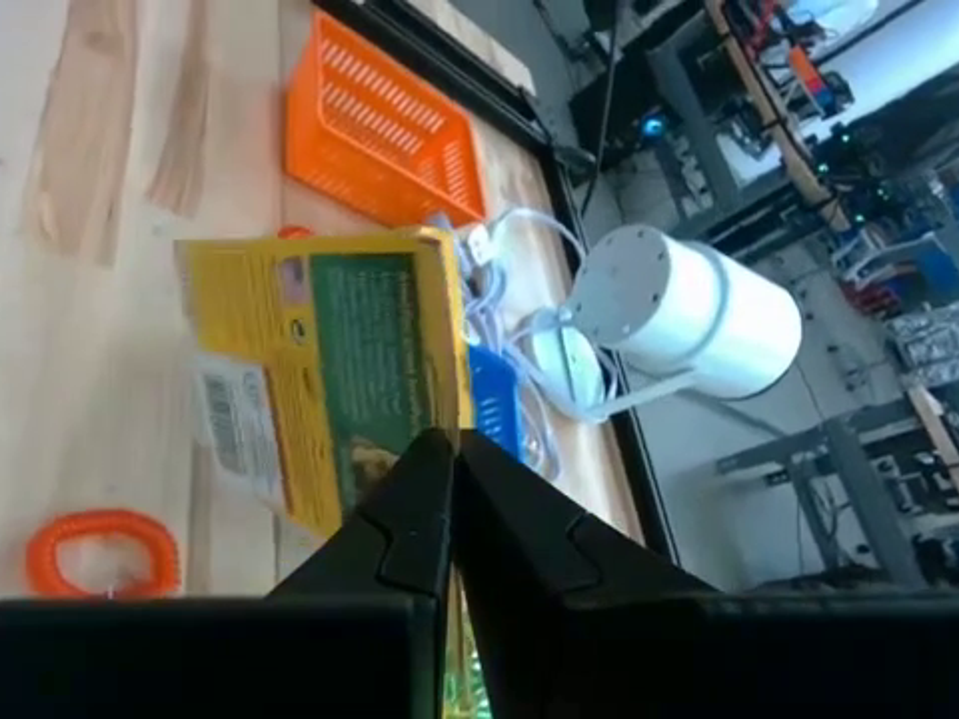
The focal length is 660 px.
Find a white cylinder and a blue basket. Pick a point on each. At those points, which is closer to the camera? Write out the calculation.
White cylinder: pixel (670, 302), depth ≈ 43.7 cm
Blue basket: pixel (496, 400), depth ≈ 37.9 cm
Depths: 37.9 < 43.7
Closer: blue basket
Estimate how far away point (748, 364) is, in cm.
47.9
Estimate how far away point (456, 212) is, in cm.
45.4
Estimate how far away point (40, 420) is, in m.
0.26
